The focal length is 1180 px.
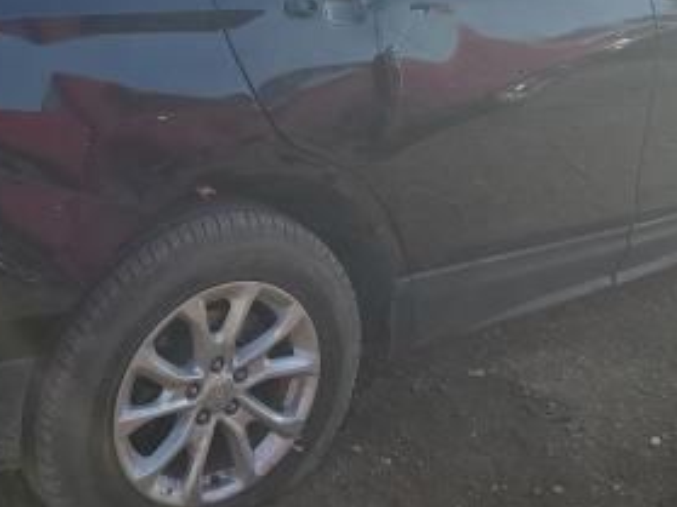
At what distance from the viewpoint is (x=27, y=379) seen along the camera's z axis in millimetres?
2376

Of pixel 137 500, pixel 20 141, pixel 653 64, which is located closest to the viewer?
pixel 20 141

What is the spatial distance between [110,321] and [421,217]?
0.85m

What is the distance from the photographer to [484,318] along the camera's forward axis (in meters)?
3.16

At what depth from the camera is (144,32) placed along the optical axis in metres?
2.29

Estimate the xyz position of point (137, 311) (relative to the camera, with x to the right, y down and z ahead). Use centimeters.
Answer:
(-41, 12, 240)

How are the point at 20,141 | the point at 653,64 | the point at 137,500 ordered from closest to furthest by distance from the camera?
1. the point at 20,141
2. the point at 137,500
3. the point at 653,64

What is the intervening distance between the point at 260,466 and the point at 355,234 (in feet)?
1.91

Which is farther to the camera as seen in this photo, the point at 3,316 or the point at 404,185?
the point at 404,185

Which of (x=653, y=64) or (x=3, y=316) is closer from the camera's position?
(x=3, y=316)

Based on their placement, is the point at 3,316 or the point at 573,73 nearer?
the point at 3,316

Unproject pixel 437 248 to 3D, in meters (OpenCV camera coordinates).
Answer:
(0.25, -0.01, 2.96)

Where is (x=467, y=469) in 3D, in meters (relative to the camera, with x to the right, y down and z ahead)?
(0.33, 0.54, 3.07)

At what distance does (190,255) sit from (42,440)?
0.48 m

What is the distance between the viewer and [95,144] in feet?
7.41

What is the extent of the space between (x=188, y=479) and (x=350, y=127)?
863mm

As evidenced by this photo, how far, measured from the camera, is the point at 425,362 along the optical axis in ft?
11.8

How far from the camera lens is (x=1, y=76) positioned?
214 centimetres

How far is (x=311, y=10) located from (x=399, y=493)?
3.97 feet

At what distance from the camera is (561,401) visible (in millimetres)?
3401

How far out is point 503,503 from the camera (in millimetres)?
2943

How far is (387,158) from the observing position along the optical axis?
107 inches

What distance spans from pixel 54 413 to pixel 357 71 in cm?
97
